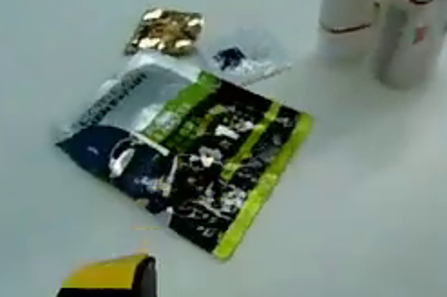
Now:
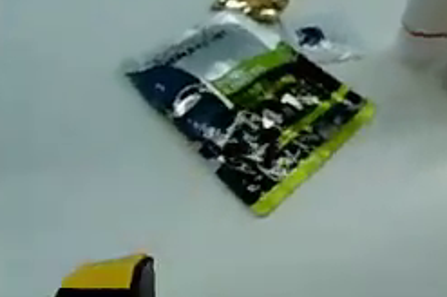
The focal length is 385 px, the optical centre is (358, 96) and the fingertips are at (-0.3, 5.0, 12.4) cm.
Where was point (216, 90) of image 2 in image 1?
[148, 139]
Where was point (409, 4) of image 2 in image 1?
[324, 2]
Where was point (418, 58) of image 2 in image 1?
[344, 56]
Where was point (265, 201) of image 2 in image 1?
[224, 243]
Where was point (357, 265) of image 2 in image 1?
[336, 285]
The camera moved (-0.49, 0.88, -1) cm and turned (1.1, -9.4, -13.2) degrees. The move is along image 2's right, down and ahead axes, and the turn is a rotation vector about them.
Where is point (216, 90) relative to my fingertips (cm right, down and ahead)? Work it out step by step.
Match in image 1: (148, 139)
Lens distortion: large, but it mostly cancels out here
Corrected for the turn = (148, 139) rotated by (-1.1, 9.4, 13.2) degrees = (219, 104)
Shift in y = 104 - 90 = 14 px
Pixels from centre = 104 - 96 = 8 px
Depth = (focal length × move down - pixels from centre × move ahead) / shift = (385 × 0.88 - 8 × (-1)) / 14 = (338.8 - (-8)) / 14 = 346.8 / 14 = 24.8 cm
Right of the camera ≈ -9.6 cm
Down from the camera ≈ -0.4 cm
Offset = (right, down, depth) - fingertips = (-9.6, -0.4, 24.8) - (-0.3, 5.0, 12.4) = (-9.3, -5.4, 12.4) cm
If I closed now, would that point be between the fingertips? no
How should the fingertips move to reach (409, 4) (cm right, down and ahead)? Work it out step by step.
Match in image 1: (324, 2)
Lens distortion: small
Corrected for the turn = (324, 2) rotated by (-1.1, 9.4, 13.2) degrees = (408, 11)
Shift in y = 11 - 4 = 7 px, too small to triangulate
Depth ≈ 29.5 cm
Right of the camera ≈ 4.1 cm
Down from the camera ≈ -7.2 cm
Offset = (right, down, depth) - fingertips = (4.1, -7.2, 29.5) - (-0.3, 5.0, 12.4) = (4.4, -12.2, 17.1) cm
If I closed now, would that point be between the fingertips? no
